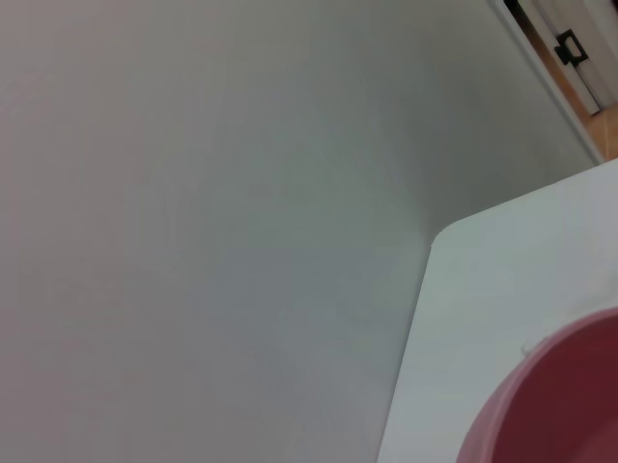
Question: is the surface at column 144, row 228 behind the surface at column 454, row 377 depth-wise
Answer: Nope.

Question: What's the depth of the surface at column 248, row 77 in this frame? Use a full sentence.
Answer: The distance from the camera to the surface at column 248, row 77 is 53.5cm.

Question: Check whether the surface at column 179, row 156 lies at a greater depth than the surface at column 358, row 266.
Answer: Nope.

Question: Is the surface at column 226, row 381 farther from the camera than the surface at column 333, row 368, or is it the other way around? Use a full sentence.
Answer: Of the pair the surface at column 226, row 381 and the surface at column 333, row 368, the one farther out is the surface at column 333, row 368.

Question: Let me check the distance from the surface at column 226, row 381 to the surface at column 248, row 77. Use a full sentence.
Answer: The segment joining the surface at column 226, row 381 and the surface at column 248, row 77 has a length of 27.2cm.

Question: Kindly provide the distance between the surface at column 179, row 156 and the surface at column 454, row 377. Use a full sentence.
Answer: Measured in 3D, the distance from the surface at column 179, row 156 to the surface at column 454, row 377 is 29.5cm.

